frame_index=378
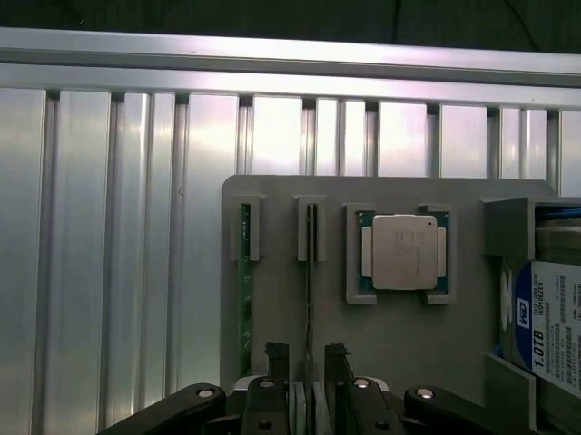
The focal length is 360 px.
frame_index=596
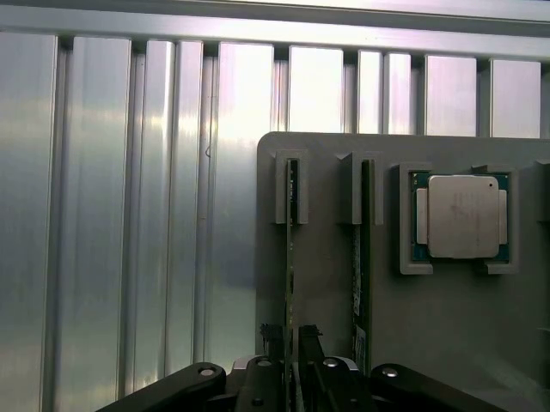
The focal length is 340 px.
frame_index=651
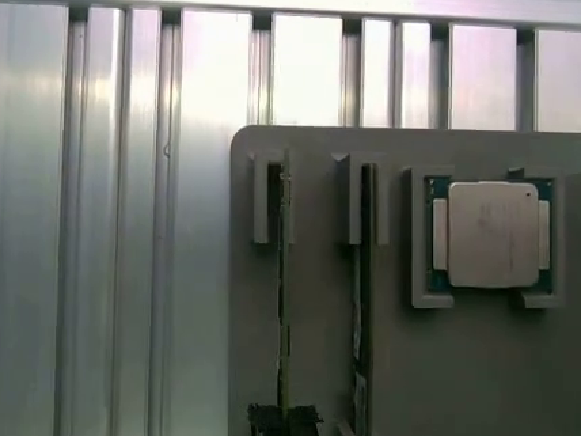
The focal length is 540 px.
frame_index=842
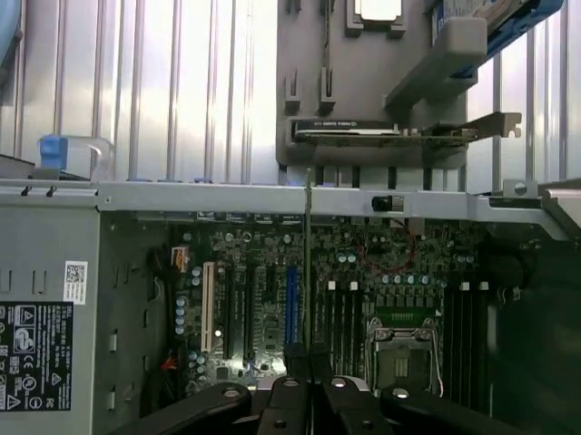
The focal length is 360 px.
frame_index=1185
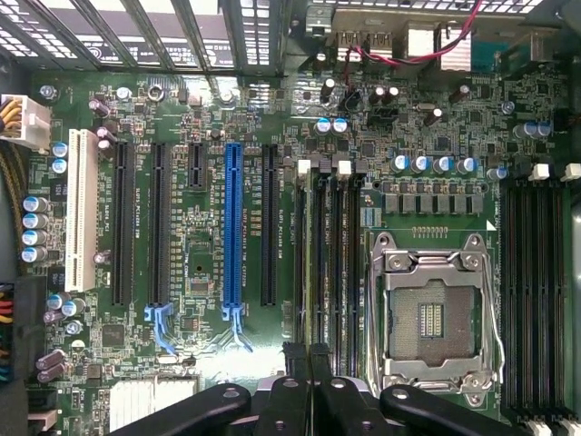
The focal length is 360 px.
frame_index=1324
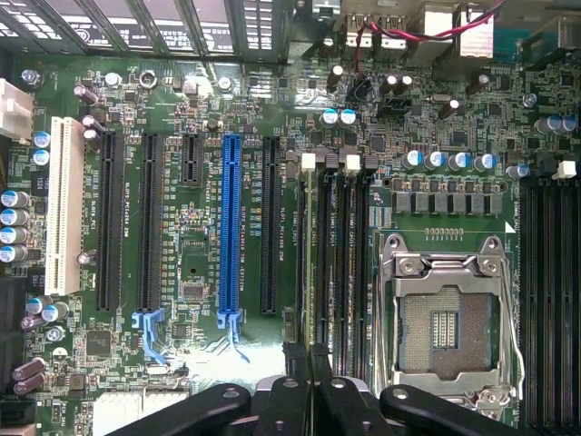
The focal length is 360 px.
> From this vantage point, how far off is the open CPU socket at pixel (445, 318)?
approximately 0.195 meters
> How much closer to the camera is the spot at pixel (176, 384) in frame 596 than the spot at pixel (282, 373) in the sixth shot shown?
0.099 meters
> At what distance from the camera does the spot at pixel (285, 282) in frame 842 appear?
approximately 0.362 meters
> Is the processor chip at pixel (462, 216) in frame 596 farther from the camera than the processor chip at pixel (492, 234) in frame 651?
nope
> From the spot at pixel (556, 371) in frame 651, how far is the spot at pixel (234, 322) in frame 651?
approximately 0.141 meters
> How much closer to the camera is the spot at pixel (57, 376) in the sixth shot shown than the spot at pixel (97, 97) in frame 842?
0.191 meters
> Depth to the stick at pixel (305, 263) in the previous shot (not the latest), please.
approximately 0.206 meters
